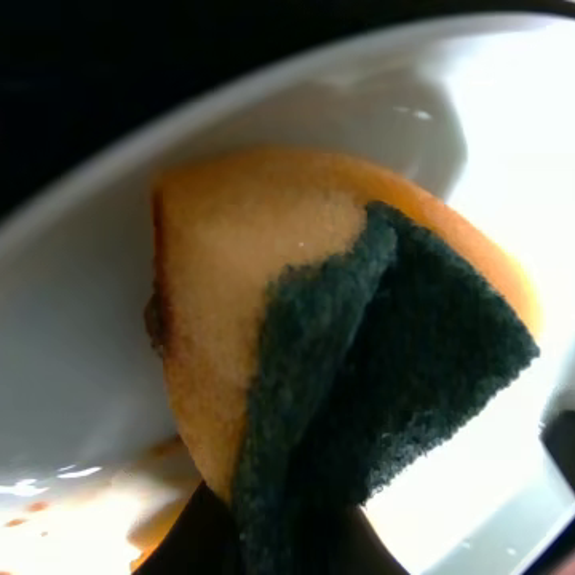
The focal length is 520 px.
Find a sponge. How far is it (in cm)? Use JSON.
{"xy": [345, 341], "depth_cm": 7.6}
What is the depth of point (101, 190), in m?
0.074
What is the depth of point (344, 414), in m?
0.077
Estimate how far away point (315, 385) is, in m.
0.075
